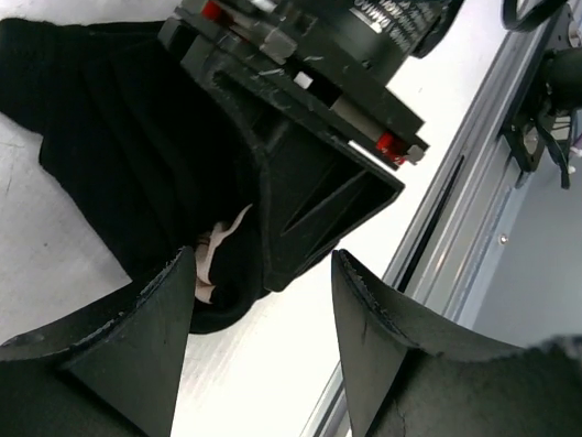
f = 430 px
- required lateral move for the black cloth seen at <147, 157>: left
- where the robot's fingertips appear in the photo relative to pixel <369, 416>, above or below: above
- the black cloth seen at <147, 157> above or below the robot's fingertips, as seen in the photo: above
